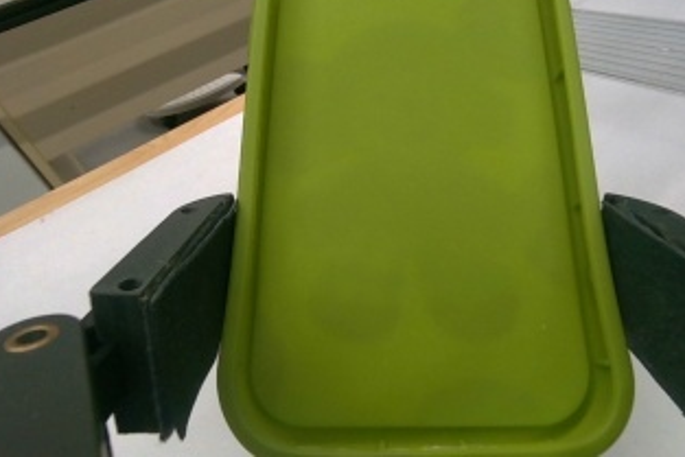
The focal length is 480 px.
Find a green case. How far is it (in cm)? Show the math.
Pixel: (425, 333)
Opposite edges: (239, 193), (596, 193)
Size in the image = 596 - 239 = 357 px
Real size ≈ 6.9 cm
Depth = focal length * real size / size in the image = 480 * 6.9 / 357 = 9.3 cm
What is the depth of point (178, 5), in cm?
130.2
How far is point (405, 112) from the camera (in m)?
0.101
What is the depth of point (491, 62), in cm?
10.5
